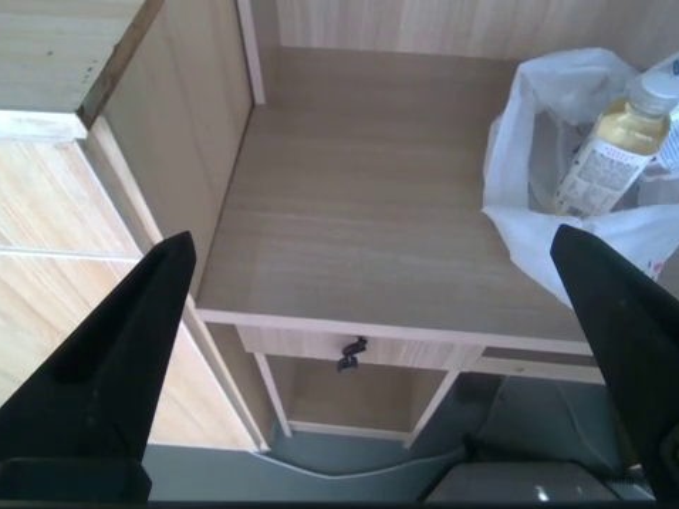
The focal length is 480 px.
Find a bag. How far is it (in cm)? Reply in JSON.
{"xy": [570, 83], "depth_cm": 58.2}
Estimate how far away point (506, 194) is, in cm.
52.3
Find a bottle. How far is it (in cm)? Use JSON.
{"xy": [620, 148], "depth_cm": 45.4}
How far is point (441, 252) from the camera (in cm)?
53.5
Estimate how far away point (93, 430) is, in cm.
8.0
